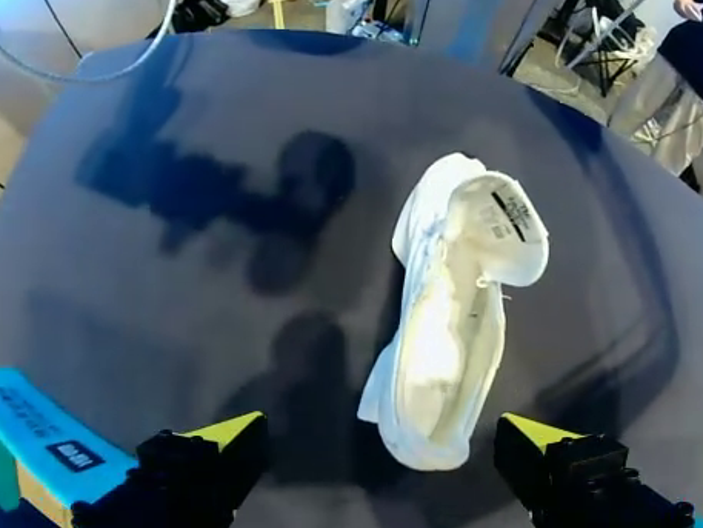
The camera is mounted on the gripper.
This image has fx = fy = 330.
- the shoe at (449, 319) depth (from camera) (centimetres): 27.8
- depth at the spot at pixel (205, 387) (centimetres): 28.7
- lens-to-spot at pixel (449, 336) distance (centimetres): 27.5
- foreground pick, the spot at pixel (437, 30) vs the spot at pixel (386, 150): spot at pixel (386, 150)
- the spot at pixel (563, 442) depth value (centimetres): 6.3
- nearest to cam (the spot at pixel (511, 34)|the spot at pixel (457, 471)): spot at pixel (457, 471)
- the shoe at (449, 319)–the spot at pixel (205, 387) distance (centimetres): 24.8
